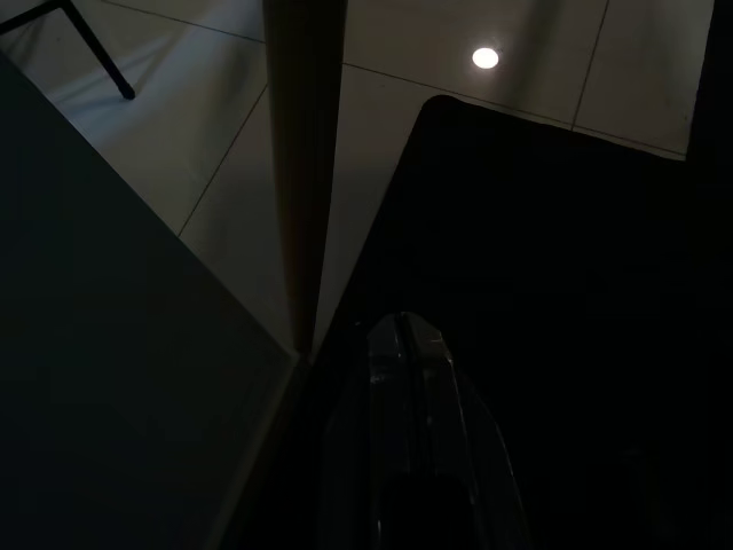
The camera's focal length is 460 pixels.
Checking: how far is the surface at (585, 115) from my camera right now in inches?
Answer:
Depth: 33.2 inches.
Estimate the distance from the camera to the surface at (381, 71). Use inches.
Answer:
I'd say 35.5 inches.
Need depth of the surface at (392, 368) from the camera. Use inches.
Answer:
Close to 3.2 inches.
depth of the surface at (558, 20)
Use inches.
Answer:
The depth is 37.1 inches.
